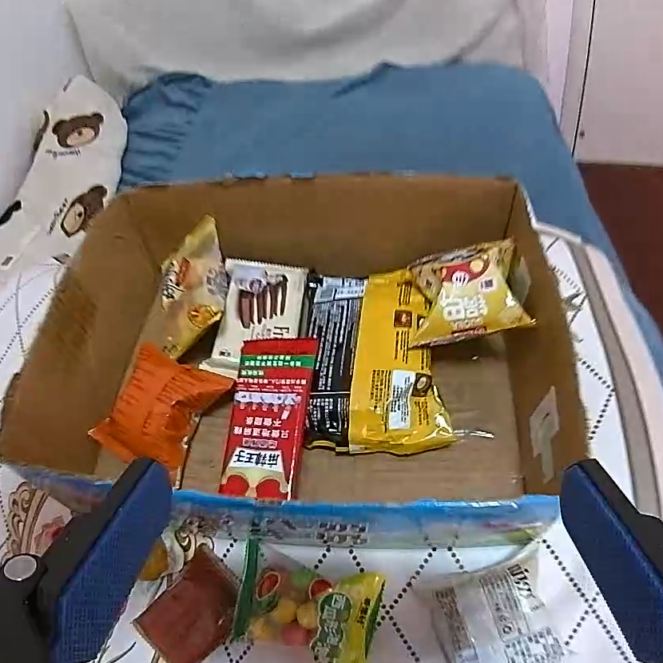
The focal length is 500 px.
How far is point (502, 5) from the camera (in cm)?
121.9
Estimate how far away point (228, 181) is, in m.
0.397
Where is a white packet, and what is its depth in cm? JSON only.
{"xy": [498, 633], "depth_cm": 26.6}
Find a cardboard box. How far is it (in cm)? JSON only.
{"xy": [507, 388], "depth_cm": 38.4}
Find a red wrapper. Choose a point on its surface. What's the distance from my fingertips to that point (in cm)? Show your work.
Where the fingertips would meet: pixel (368, 460), depth ~ 12.9 cm
Red wrapper: pixel (276, 371), depth ~ 38.9 cm
Forward = object depth - fingertip depth = 38.9 - 12.9 = 26.0 cm
Right of the fingertips ~ -7.1 cm
Down from the fingertips ~ 0.1 cm
Total distance = sqrt(forward**2 + right**2 + down**2) = sqrt(26.0**2 + (-7.1)**2 + 0.1**2) = 27.0 cm
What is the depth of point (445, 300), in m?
0.393
